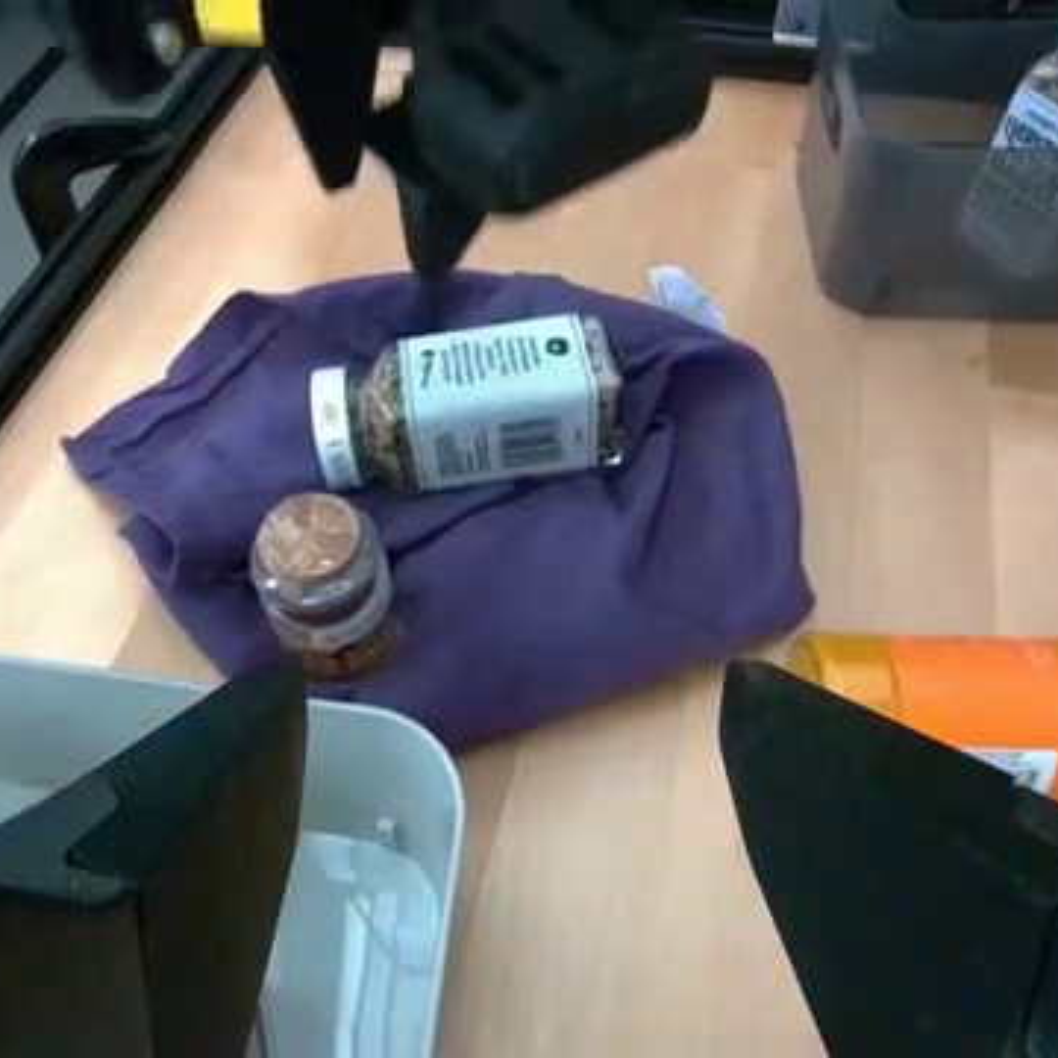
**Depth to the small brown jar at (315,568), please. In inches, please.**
About 11 inches from the camera.

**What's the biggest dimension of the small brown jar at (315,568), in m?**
My estimate is 0.06 metres.

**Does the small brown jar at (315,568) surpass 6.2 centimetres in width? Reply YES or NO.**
NO.

